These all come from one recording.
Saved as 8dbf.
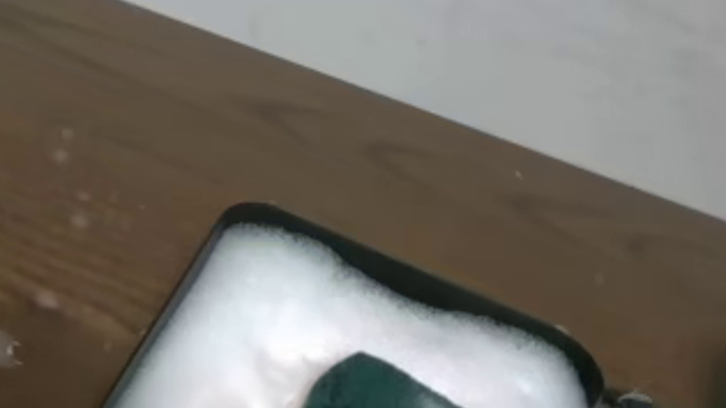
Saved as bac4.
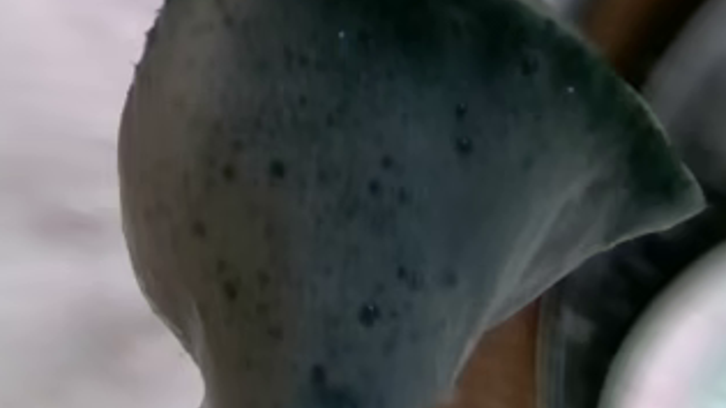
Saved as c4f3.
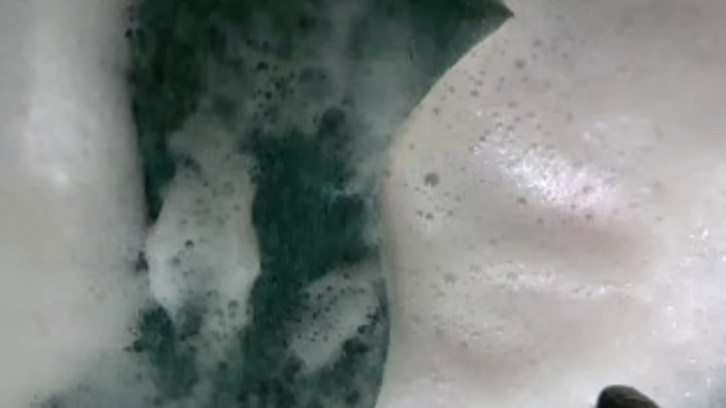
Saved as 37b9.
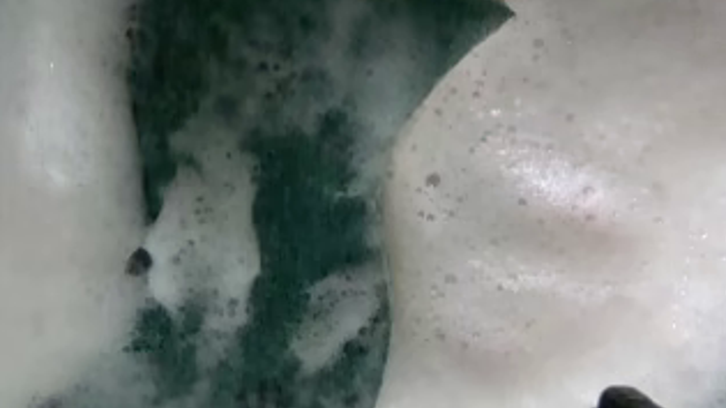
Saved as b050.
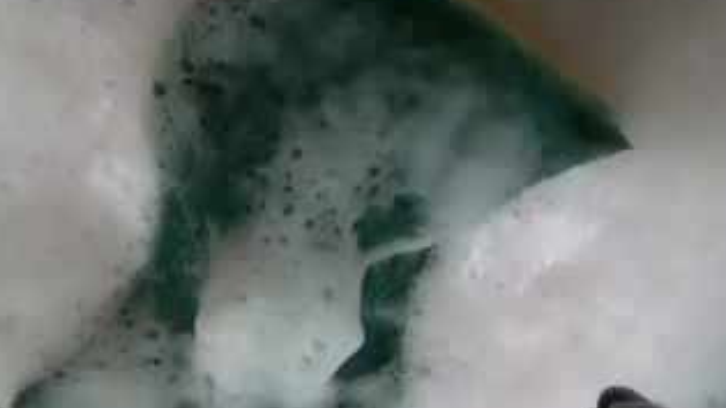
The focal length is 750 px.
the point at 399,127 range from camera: 13.3 centimeters.
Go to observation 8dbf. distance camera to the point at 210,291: 31.4 centimeters.
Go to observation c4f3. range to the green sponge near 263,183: 14.8 centimeters.
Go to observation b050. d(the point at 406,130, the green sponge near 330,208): 2.0 centimeters.
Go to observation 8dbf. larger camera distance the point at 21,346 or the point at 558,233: The point at 558,233.
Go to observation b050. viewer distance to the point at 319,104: 13.0 centimeters.
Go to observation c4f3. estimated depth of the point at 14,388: 16.2 centimeters.
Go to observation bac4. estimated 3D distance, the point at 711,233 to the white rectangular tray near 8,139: 23.7 centimeters.
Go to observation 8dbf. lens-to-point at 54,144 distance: 40.8 centimeters.
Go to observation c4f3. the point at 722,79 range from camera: 14.9 centimeters.
